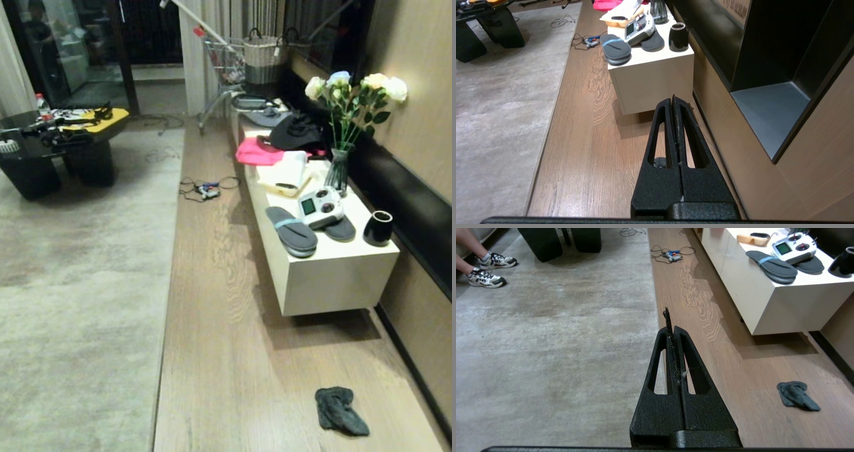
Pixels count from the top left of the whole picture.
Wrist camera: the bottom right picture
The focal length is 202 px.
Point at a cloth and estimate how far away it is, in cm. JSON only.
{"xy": [796, 396], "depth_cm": 86.2}
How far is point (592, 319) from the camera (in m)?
1.28
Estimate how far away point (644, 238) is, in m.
2.09
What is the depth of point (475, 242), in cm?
158.9
